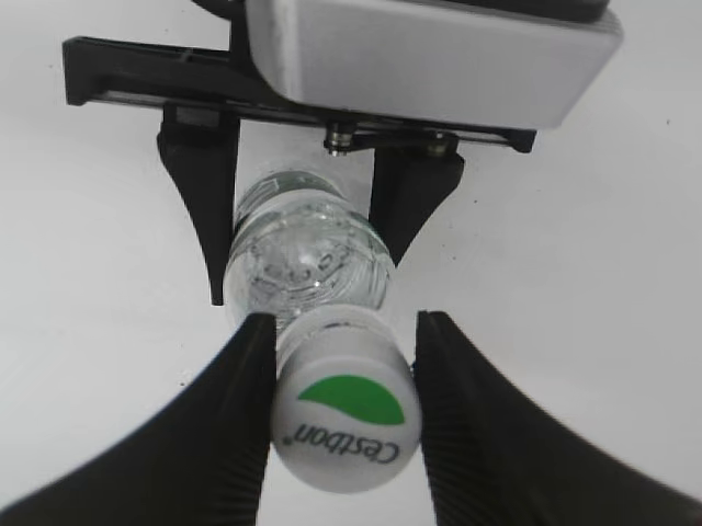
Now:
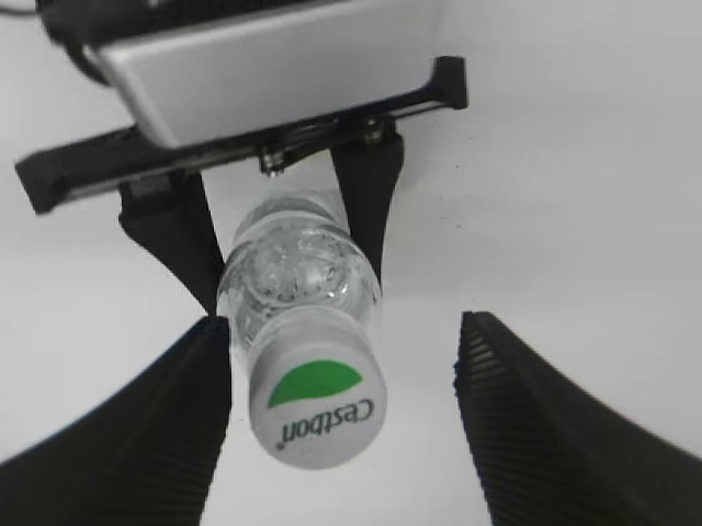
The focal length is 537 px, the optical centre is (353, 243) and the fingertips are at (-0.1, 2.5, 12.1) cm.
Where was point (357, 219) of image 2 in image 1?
[387, 224]
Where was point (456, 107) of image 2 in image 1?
[517, 149]
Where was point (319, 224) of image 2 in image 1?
[353, 216]
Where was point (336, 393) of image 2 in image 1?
[369, 422]
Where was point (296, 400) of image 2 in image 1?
[327, 406]
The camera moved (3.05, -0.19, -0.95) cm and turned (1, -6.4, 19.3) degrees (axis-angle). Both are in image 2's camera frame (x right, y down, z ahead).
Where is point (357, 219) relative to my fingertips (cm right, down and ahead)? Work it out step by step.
In image 1: (387, 224)
Lens distortion: small
Corrected for the turn = (387, 224) rotated by (-1, 6.4, -19.3) degrees = (440, 213)
Shift in x = 440 - 357 = 83 px
Pixels from centre = 440 - 353 = 87 px
Depth = (focal length * move right - pixels from centre * move ahead) / shift = (537 * 3.05 - 87 * (-0.95)) / 83 = (1637.85 - (-82.65)) / 83 = 1720.5 / 83 = 20.7 cm
Right of the camera = (x - centre x) * depth / focal length = (357 - 353) * 20.7 / 537 = 0.2 cm
Down from the camera = (y - centre y) * depth / focal length = (219 - 243) * 20.7 / 537 = -0.9 cm
From the fingertips = (right, down, depth) - fingertips = (0.2, -0.9, 20.7) - (-0.1, 2.5, 12.1) = (0.3, -3.4, 8.6) cm
If I closed now, would that point be between the fingertips? no
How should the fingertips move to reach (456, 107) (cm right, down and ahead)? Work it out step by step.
In image 1: (517, 149)
Lens distortion: small
Corrected for the turn = (517, 149) rotated by (-1, 6.4, -19.3) degrees = (542, 94)
Shift in x = 542 - 456 = 86 px
Pixels from centre = 542 - 353 = 189 px
Depth = (focal length * move right - pixels from centre * move ahead) / shift = (537 * 3.05 - 189 * (-0.95)) / 86 = (1637.85 - (-179.55)) / 86 = 1817.4 / 86 = 21.1 cm
Right of the camera = (x - centre x) * depth / focal length = (456 - 353) * 21.1 / 537 = 4.0 cm
Down from the camera = (y - centre y) * depth / focal length = (107 - 243) * 21.1 / 537 = -5.3 cm
From the fingertips = (right, down, depth) - fingertips = (4.0, -5.3, 21.1) - (-0.1, 2.5, 12.1) = (4.1, -7.8, 9.0) cm
If I closed now, would that point be between the fingertips? no
